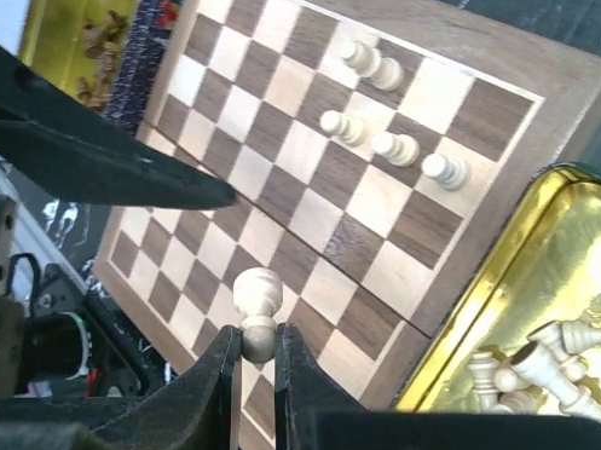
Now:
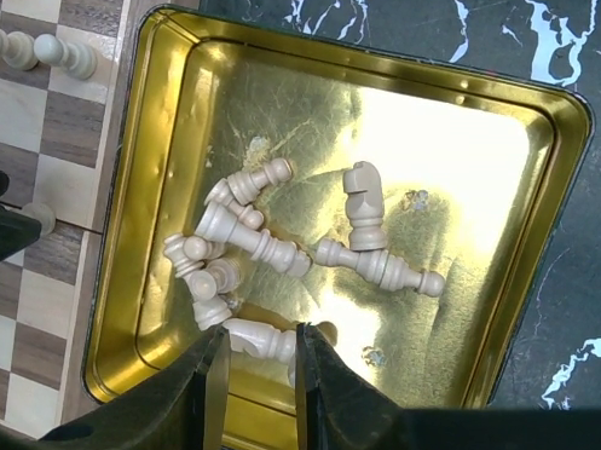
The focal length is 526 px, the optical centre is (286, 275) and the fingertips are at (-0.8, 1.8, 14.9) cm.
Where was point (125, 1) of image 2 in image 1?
[517, 132]
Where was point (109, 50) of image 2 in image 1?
[485, 171]
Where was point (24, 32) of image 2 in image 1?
[412, 136]
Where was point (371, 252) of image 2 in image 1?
out of view
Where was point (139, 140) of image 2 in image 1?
[490, 268]
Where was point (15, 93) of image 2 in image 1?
[382, 182]
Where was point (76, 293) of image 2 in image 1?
[373, 369]
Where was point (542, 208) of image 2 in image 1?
out of view
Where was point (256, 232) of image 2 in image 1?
[575, 387]
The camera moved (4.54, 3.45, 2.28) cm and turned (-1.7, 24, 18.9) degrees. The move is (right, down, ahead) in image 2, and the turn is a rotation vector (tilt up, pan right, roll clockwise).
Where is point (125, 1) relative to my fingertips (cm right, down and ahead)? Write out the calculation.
Same point in image 1: (517, 132)
Lens distortion: small
Corrected for the turn = (517, 132) rotated by (1.7, -24, -18.9) degrees = (232, 97)
Disparity in x = 232 - 125 = 107 px
Pixels from centre = 232 - 286 = -54 px
Depth = (focal length × move right - pixels from centre × move ahead) / disparity = (526 × 4.54 - (-54) × 2.28) / 107 = (2388.04 - (-123.12)) / 107 = 2511.16 / 107 = 23.5 cm
Right of the camera = (x - centre x) × depth / focal length = (125 - 286) × 23.5 / 526 = -7.2 cm
Down from the camera = (y - centre y) × depth / focal length = (1 - 275) × 23.5 / 526 = -12.2 cm
Offset = (right, down, depth) - fingertips = (-7.2, -12.2, 23.5) - (-0.8, 1.8, 14.9) = (-6.4, -14.0, 8.6) cm
If I closed now, would that point be between the fingertips? no
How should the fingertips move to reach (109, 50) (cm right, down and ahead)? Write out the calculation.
Same point in image 1: (485, 171)
Lens distortion: small
Corrected for the turn = (485, 171) rotated by (1.7, -24, -18.9) degrees = (216, 139)
Disparity in x = 216 - 109 = 107 px
Pixels from centre = 216 - 286 = -70 px
Depth = (focal length × move right - pixels from centre × move ahead) / disparity = (526 × 4.54 - (-70) × 2.28) / 107 = (2388.04 - (-159.6)) / 107 = 2547.64 / 107 = 23.8 cm
Right of the camera ≈ -8.1 cm
Down from the camera ≈ -10.3 cm
Offset = (right, down, depth) - fingertips = (-8.1, -10.3, 23.8) - (-0.8, 1.8, 14.9) = (-7.3, -12.1, 8.9) cm
If I closed now, would that point be between the fingertips? no
